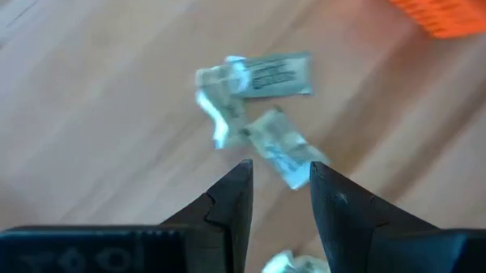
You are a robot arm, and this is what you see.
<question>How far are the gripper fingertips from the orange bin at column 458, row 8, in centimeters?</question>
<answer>15.6 cm, roughly.</answer>
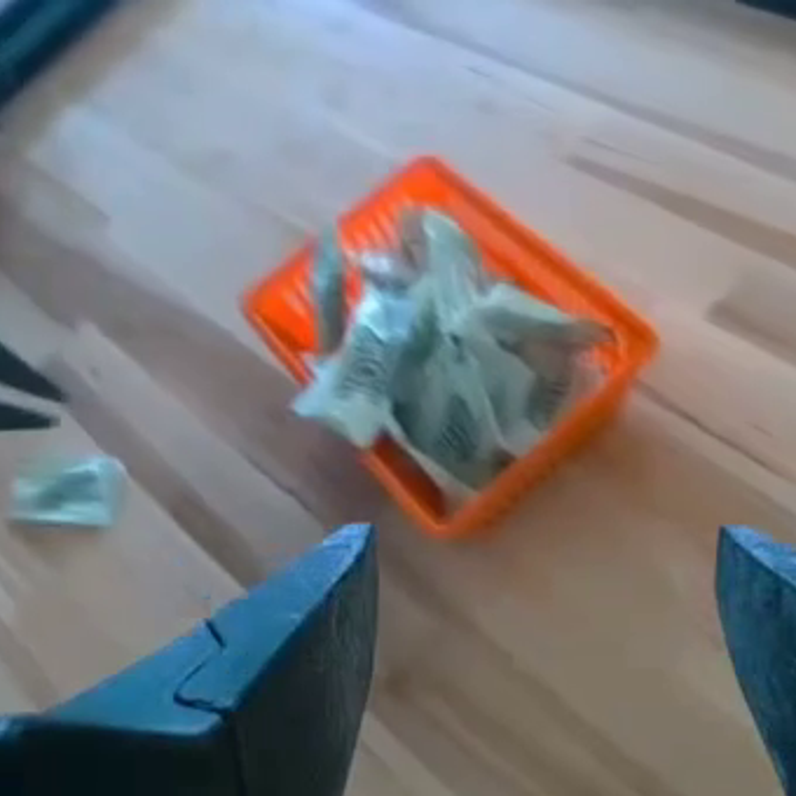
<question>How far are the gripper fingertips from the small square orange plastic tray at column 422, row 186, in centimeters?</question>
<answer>27.9 cm, roughly.</answer>
